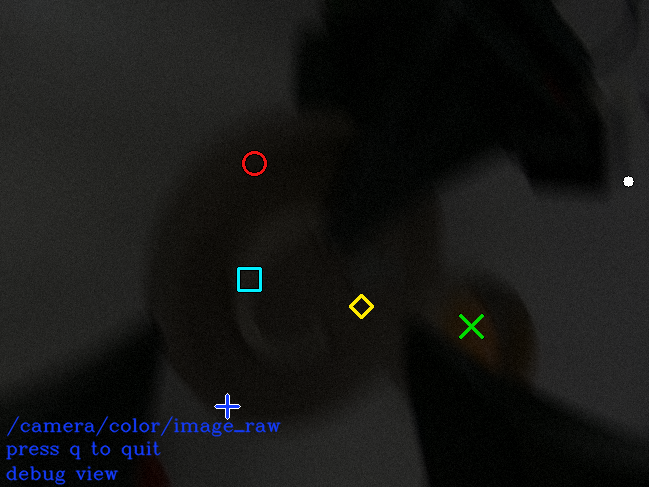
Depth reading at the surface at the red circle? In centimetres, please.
16.2 cm
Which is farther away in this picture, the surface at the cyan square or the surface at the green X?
the surface at the green X
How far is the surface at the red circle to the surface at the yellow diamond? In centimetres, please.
7.2 cm
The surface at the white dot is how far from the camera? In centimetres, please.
59.1 cm
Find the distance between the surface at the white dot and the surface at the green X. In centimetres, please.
29.1 cm
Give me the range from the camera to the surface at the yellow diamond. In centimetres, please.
20.6 cm
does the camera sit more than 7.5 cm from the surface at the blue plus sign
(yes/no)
yes
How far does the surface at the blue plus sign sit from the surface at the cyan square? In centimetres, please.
4.5 cm
